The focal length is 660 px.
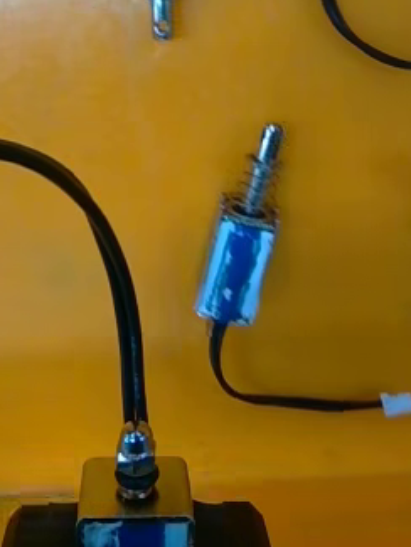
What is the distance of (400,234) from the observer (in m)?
0.179

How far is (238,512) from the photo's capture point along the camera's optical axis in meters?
0.100

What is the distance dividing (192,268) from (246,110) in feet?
0.152

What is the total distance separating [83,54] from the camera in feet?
0.518

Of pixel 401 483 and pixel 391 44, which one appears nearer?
pixel 391 44

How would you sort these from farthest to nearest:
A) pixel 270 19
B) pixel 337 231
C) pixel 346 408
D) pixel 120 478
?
1. pixel 346 408
2. pixel 337 231
3. pixel 270 19
4. pixel 120 478

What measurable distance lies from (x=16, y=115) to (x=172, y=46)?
0.145 ft

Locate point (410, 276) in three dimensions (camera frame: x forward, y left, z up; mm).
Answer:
(185, -55, -1)

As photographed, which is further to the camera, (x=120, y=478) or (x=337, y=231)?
(x=337, y=231)

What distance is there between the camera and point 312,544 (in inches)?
7.81

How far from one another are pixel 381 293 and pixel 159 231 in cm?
6.3

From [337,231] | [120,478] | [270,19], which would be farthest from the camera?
[337,231]

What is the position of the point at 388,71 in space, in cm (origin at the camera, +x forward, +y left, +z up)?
(16.0, -4.4, 4.9)

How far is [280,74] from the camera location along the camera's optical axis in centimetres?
16.0

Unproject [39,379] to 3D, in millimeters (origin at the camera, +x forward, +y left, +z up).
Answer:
(202, 51, -32)

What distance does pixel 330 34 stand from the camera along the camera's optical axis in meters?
0.156

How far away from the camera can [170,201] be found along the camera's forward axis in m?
0.175

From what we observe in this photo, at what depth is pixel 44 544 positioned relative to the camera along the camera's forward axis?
0.092m

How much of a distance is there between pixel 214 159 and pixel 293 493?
0.109 meters

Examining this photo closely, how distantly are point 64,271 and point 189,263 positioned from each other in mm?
35

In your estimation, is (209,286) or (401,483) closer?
(209,286)

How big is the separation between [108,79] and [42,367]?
9.0 centimetres

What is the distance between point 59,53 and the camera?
0.518 ft
